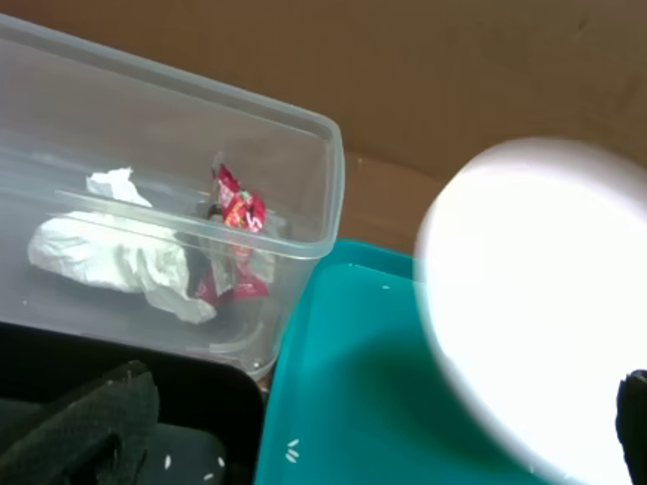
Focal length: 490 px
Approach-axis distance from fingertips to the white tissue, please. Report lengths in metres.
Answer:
approx. 0.169 m
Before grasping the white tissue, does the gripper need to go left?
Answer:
yes
